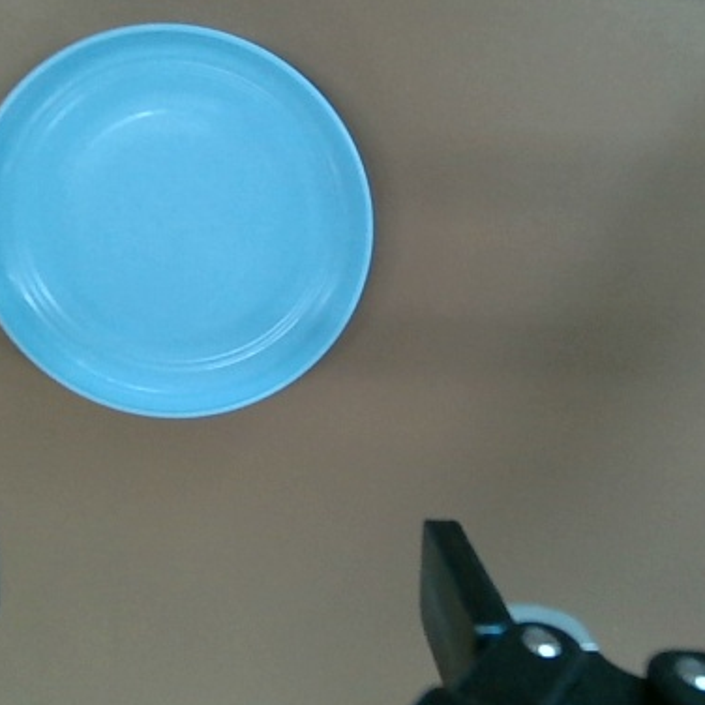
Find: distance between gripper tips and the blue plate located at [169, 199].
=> Distance is 232 millimetres.
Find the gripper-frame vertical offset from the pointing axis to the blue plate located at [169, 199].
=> Shift 73 millimetres up.
